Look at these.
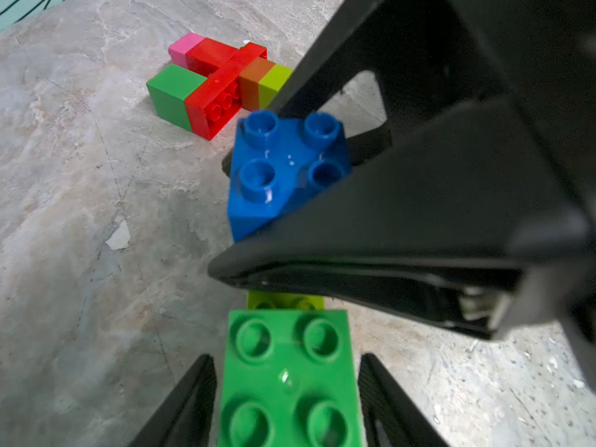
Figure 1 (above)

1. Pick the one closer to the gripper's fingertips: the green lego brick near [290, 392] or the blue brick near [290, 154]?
the green lego brick
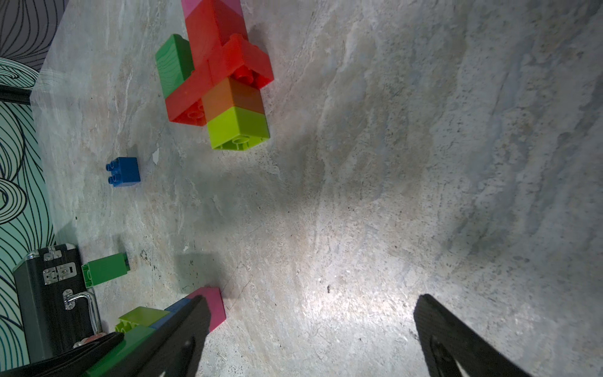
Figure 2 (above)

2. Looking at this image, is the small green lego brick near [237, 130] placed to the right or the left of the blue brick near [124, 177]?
right
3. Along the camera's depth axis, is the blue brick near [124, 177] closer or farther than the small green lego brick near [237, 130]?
farther
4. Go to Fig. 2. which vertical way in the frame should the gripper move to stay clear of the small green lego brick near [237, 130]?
down
